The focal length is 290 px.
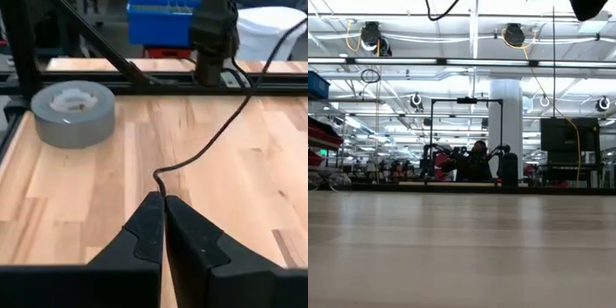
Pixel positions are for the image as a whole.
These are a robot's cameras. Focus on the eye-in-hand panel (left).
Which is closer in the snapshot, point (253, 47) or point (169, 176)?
point (169, 176)

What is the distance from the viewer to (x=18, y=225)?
32.8cm

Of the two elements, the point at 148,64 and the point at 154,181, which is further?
the point at 148,64

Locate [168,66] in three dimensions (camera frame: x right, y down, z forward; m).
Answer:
(0.034, -0.208, 0.678)

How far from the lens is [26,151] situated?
0.429m

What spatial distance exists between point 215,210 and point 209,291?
31.8cm

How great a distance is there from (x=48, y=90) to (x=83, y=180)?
18.7 cm

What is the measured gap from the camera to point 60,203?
35.9cm

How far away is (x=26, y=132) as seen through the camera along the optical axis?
0.463 meters

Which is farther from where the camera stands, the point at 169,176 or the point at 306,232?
the point at 169,176

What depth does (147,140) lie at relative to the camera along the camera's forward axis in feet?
1.539

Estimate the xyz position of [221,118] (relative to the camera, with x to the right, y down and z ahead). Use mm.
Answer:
(123, -64, 529)

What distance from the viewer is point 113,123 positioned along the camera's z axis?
1.555ft

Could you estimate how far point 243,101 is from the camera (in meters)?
0.582

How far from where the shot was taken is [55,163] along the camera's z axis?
41.3cm

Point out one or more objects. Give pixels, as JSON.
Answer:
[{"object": "thin dark wire", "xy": [210, 144]}]

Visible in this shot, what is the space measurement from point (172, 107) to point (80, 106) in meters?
0.174

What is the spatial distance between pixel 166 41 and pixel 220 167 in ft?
5.404
